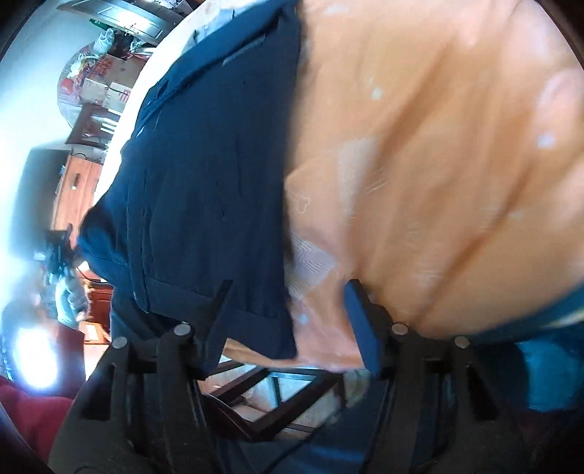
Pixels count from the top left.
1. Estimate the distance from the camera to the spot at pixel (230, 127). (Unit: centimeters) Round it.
14 centimetres
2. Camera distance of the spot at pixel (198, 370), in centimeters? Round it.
6 centimetres
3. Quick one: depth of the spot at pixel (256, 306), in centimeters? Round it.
13 centimetres
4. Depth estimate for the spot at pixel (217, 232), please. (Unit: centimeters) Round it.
14 centimetres
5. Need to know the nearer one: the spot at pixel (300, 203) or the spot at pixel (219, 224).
the spot at pixel (300, 203)
